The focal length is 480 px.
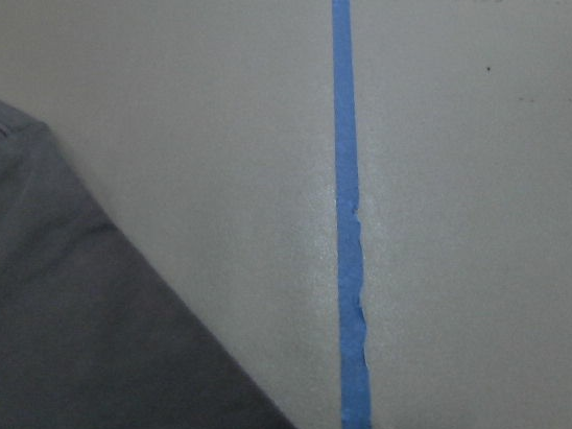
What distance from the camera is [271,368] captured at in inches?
6.74

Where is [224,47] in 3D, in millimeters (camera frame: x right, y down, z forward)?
(-33, -91, 262)

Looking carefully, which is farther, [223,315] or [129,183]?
[129,183]

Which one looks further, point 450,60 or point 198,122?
point 450,60

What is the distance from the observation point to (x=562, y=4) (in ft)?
0.93

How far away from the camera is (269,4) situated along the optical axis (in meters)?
0.28

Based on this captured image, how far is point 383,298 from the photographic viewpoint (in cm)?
18.6

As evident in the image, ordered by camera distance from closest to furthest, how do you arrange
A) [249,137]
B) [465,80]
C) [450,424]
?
[450,424], [249,137], [465,80]

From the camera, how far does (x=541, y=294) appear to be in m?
0.19

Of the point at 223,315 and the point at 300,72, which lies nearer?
the point at 223,315

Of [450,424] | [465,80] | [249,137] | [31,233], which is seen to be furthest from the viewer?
[465,80]

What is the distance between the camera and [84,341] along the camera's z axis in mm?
174

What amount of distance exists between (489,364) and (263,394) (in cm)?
8.0

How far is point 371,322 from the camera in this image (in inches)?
7.12

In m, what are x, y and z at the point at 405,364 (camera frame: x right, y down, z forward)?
(0.042, 0.053, 0.173)

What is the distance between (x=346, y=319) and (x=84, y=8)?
235 mm

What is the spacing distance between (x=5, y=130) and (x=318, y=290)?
0.17 meters

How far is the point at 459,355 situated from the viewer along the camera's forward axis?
17.5 centimetres

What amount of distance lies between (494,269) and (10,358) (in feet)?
0.60

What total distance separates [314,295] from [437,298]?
0.05 m

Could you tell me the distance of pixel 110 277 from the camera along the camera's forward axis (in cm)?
18.8

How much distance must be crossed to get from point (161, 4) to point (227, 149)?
11.9 centimetres

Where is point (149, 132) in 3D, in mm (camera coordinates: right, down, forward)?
(-65, -39, 229)
